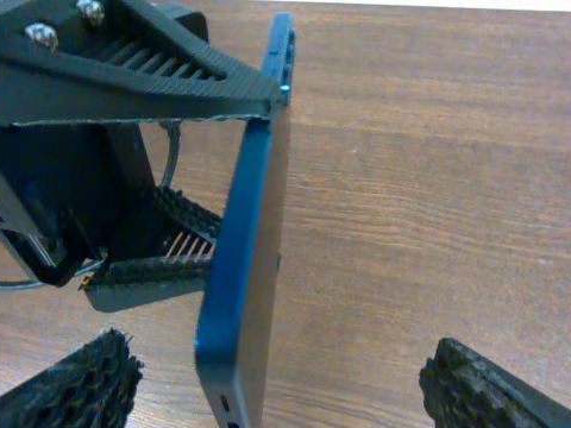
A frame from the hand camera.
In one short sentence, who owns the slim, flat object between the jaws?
The owner of the object cannot be determined from the photo.

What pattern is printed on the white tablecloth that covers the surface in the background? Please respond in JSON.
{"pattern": null, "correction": "No white tablecloth is visible; the surface is bare brown with a wood grain."}

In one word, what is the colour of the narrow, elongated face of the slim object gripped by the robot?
Blue

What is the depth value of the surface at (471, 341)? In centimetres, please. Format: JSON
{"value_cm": 30.3}

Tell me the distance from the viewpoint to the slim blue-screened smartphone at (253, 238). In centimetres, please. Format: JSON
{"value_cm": 8.2}

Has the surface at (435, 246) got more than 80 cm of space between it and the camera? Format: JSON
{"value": false}

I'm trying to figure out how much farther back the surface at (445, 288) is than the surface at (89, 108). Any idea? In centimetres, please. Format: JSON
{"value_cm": 21.3}

